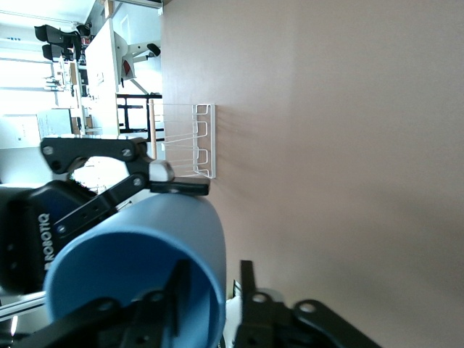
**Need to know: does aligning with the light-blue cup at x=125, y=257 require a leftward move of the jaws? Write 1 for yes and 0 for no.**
1

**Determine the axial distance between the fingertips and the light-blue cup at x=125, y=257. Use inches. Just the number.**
0.7

